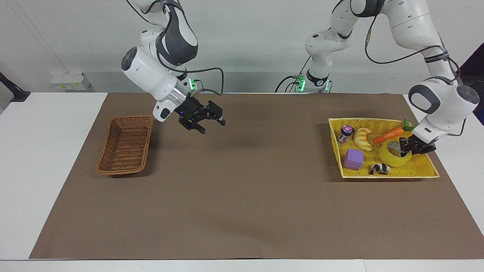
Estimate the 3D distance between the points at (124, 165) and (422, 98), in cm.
114.0
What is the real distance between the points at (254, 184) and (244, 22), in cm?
116.0
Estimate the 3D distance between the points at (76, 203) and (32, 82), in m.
1.686
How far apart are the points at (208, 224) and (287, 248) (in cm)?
28.9
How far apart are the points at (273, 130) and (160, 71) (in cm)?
62.7
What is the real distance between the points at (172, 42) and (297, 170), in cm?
68.1
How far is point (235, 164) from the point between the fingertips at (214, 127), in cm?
24.4
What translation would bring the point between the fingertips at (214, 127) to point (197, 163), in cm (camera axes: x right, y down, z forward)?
-9.2, 14.4, 18.2
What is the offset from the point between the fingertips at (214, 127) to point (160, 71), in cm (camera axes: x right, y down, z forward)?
-11.7, -14.2, -19.8
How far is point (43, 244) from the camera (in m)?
0.795
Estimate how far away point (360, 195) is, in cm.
91.3
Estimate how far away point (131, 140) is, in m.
1.044
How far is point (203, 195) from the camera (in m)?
0.907
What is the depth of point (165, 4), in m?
0.640
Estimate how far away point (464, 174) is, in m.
0.986
